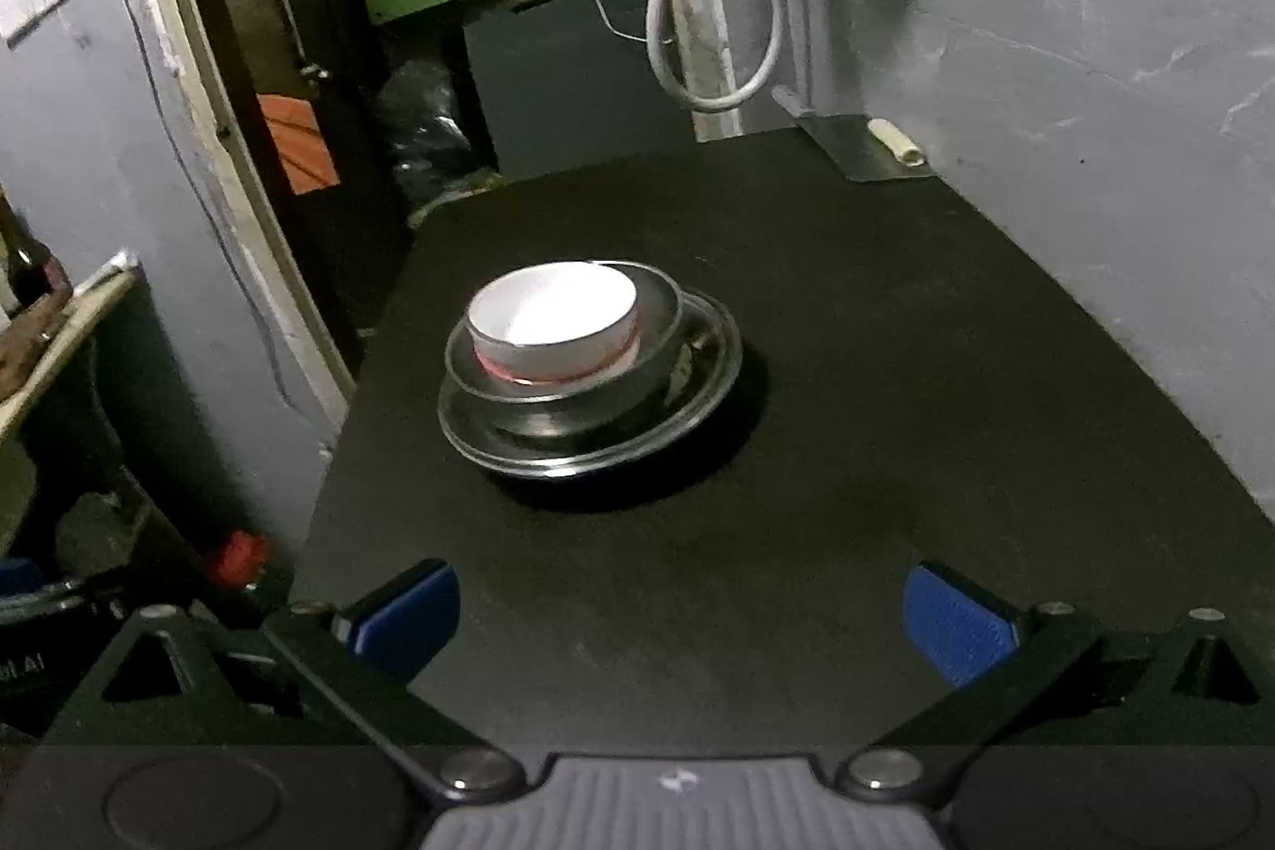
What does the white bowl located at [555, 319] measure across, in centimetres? ~8.3 centimetres
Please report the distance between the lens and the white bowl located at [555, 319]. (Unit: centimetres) ~33.7 centimetres
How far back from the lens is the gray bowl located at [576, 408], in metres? ~0.331 metres
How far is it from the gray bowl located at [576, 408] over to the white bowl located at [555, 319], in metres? ~0.046 metres
